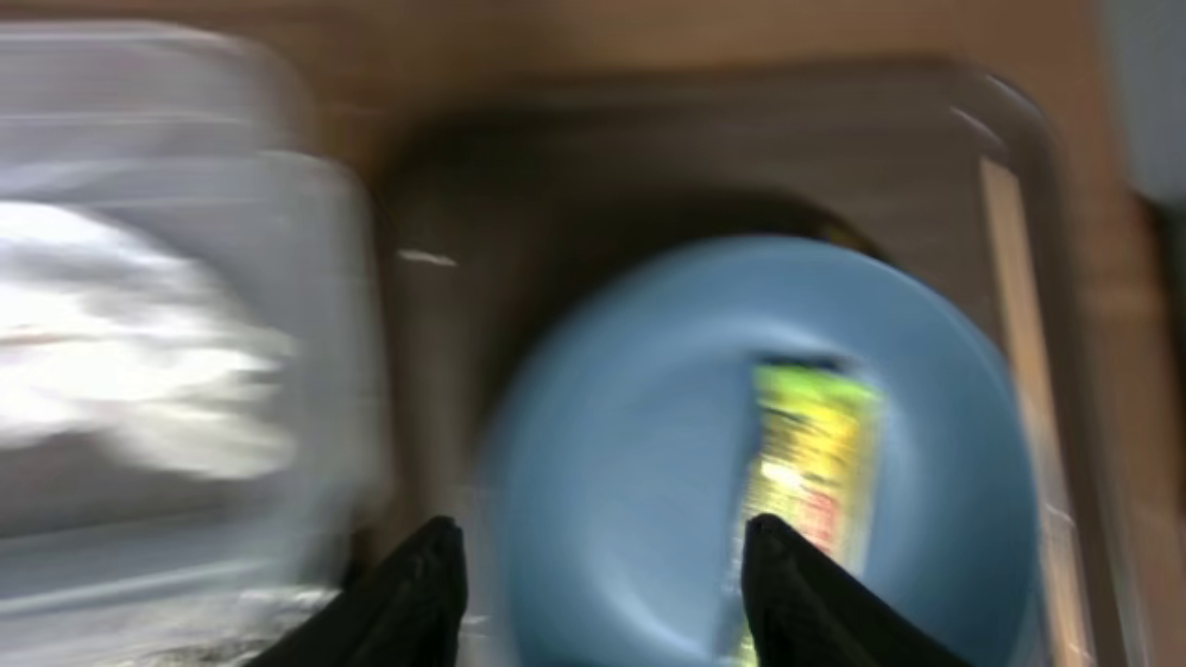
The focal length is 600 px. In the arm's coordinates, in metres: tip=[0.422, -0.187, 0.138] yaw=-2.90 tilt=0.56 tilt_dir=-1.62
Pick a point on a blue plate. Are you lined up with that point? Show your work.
Blue plate: at (623, 436)
Going straight down, the gripper lands at: (537, 454)
Gap right in the image ≈ 0.035 m
Gap up in the image ≈ 0.004 m
Image right, in the arm's axes = (cos(yaw), sin(yaw)) = (cos(-2.90), sin(-2.90)) = (-0.971, -0.239)
Image up, in the arm's axes = (-sin(yaw), cos(yaw)) = (0.239, -0.971)
Move = gap right × image right + gap up × image up = 0.035 × (-0.971, -0.239) + 0.004 × (0.239, -0.971) = (-0.033, -0.012) m
New position = tip + move = (0.422, -0.187) + (-0.033, -0.012) = (0.389, -0.199) m
Length of the move = √((-0.033)² + (-0.012)²) = 0.035 m
Lined up (within 0.02 m)? 0.035 ≥ 0.02, so no
